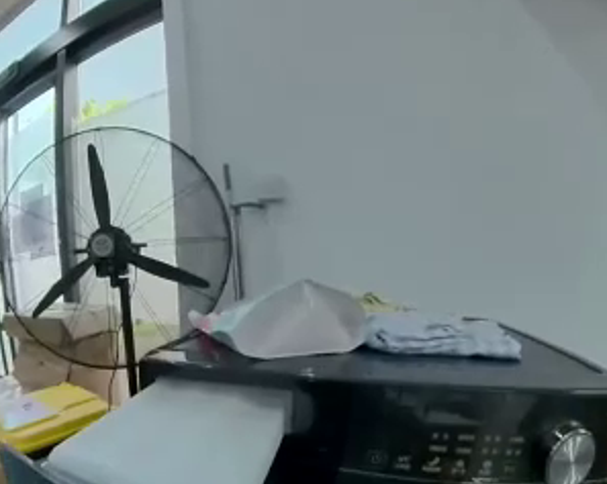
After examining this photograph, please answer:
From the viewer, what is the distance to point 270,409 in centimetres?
28.7

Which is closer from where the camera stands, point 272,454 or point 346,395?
point 272,454

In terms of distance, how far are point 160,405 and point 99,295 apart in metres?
1.529

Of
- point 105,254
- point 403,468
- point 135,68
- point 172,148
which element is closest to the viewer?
point 403,468

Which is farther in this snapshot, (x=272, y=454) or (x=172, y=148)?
(x=172, y=148)

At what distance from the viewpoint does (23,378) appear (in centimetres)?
94.1

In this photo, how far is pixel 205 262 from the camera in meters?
0.942

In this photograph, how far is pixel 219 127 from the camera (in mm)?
1130

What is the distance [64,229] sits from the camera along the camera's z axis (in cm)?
150.0

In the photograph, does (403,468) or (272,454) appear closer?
(272,454)

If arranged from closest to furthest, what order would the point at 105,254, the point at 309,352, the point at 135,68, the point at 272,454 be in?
the point at 272,454, the point at 309,352, the point at 105,254, the point at 135,68

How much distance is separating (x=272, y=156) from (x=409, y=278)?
0.582 metres

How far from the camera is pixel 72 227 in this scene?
4.943 ft

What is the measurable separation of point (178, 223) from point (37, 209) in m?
1.457

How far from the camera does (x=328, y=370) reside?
30.5 cm

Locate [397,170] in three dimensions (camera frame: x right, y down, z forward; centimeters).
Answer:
(29.1, -22.3, 104.7)

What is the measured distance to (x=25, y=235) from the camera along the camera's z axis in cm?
161.4

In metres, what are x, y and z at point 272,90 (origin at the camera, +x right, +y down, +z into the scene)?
(-0.079, -0.526, 1.118)

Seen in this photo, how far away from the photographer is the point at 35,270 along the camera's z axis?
62.03 inches

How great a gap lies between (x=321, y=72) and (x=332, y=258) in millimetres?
624

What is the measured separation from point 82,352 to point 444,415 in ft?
4.235

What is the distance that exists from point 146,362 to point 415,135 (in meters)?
1.023

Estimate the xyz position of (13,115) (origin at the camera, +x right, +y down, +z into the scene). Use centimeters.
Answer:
(-201.2, -118.0, 174.2)
